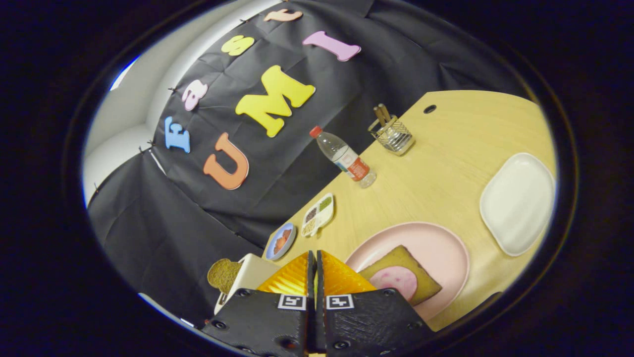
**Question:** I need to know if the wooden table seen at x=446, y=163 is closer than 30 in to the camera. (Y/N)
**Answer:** Y

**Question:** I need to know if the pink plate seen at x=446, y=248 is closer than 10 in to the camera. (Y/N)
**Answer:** Y

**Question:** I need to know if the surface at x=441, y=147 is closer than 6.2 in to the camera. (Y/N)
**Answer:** N

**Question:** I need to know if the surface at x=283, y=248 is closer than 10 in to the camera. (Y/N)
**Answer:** N

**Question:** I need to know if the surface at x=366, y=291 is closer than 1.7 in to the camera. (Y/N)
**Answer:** N

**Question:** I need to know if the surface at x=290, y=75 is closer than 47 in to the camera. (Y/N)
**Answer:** Y

